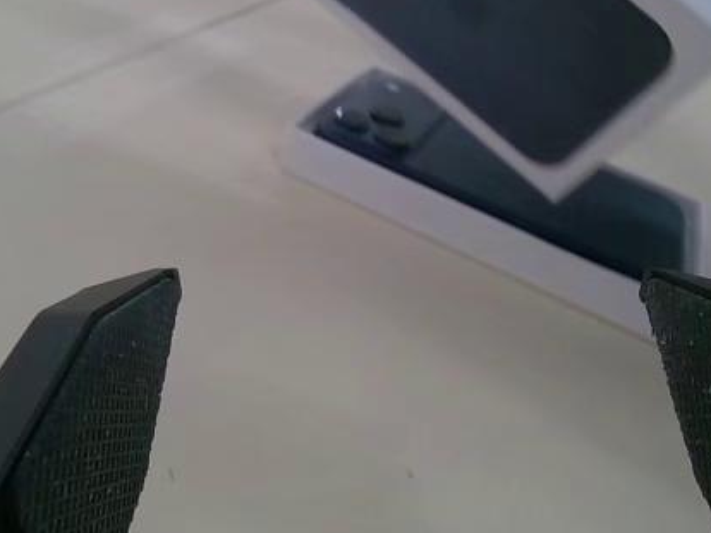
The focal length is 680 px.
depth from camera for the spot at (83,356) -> It's 2.7 in away.
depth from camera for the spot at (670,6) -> It's 6.5 in away.
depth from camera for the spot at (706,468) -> It's 3.4 in away.
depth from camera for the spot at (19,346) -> It's 2.8 in away.
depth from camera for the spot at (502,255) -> It's 11.0 in away.
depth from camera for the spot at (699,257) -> It's 13.5 in away.
